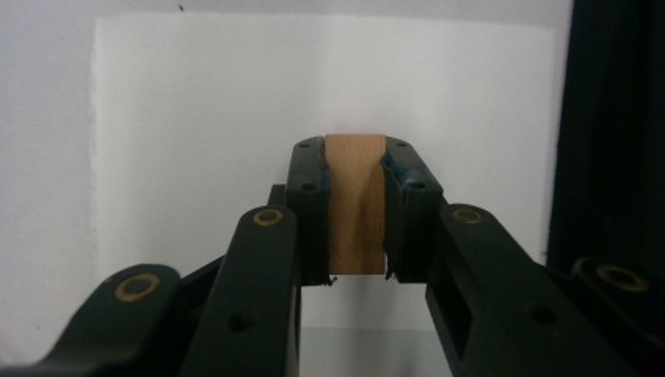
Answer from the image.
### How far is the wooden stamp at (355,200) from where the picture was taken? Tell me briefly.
I'd say 0.092 m.

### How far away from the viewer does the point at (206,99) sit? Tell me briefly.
Estimated at 0.111 m.

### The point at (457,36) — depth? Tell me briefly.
I'd say 0.111 m.

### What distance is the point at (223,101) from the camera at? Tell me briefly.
It's about 0.112 m away.

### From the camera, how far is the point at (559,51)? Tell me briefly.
Estimated at 0.111 m.

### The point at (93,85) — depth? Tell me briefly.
It's roughly 0.111 m from the lens.

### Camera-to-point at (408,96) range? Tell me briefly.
Around 0.112 m.

